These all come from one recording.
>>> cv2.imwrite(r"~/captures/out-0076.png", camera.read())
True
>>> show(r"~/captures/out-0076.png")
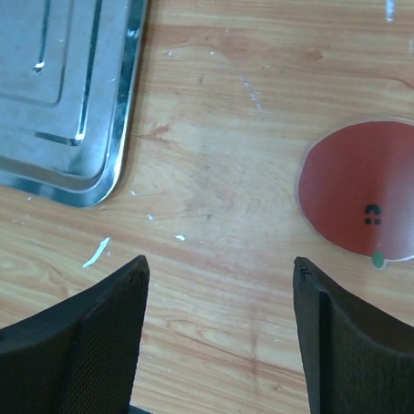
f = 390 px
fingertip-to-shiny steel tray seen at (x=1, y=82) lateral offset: left: 0.178 m
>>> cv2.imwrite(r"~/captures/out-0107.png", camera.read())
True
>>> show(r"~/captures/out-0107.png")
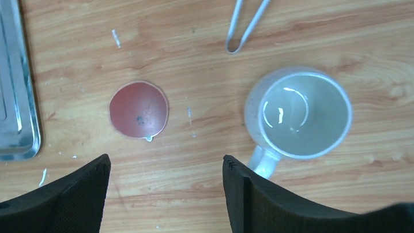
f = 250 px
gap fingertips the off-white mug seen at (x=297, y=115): 0.216 m
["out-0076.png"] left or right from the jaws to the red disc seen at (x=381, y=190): right
